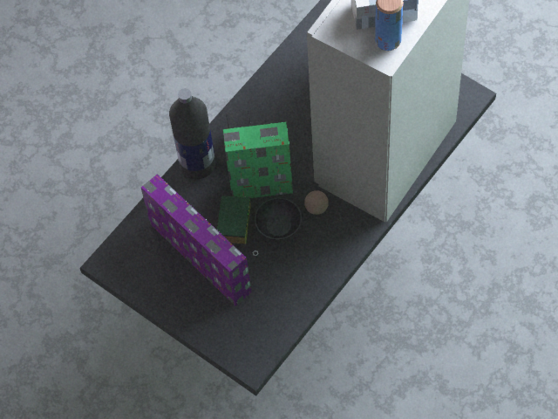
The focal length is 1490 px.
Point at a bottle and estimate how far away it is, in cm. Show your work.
Location: (192, 135)
Opposite edges: (173, 136), (209, 130)
Size in pixels = √((209 − 173)² + (136 − 130)²) = 36 px
True size ≈ 8.5 cm
Depth = focal length × true size / size in pixels = 1490 × 8.5 / 36 = 351.8 cm
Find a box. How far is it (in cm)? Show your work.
Location: (197, 240)
Opposite edges: (141, 186), (251, 292)
Size in pixels = √((251 − 141)² + (292 − 186)²) = 153 px
True size ≈ 34.8 cm
Depth = focal length × true size / size in pixels = 1490 × 34.8 / 153 = 338.9 cm
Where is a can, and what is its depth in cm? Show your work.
Location: (388, 24)
Opposite edges: (376, 25), (401, 25)
Size in pixels = 401 − 376 = 25 px
True size ≈ 5.0 cm
Depth = focal length × true size / size in pixels = 1490 × 5.0 / 25 = 298.0 cm
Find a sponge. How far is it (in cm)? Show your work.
Location: (234, 218)
Opposite edges: (219, 217), (248, 221)
Size in pixels = √((248 − 219)² + (221 − 217)²) = 29 px
True size ≈ 7.0 cm
Depth = focal length × true size / size in pixels = 1490 × 7.0 / 29 = 359.7 cm
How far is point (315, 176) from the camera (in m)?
3.558
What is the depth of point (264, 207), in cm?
352.9
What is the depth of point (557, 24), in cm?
458.6
